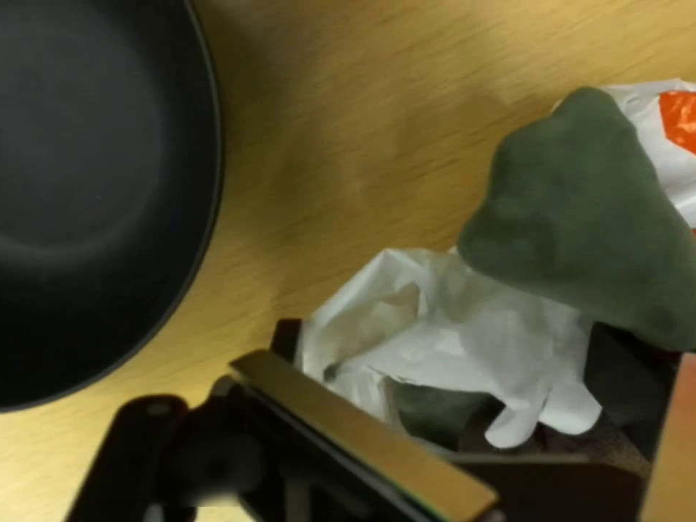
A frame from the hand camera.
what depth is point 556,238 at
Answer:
14 cm
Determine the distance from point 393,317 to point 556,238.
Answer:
5 cm
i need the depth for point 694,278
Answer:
13 cm
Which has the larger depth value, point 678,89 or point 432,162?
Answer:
point 432,162
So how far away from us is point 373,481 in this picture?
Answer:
8 cm
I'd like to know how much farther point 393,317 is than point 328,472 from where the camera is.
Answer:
7 cm
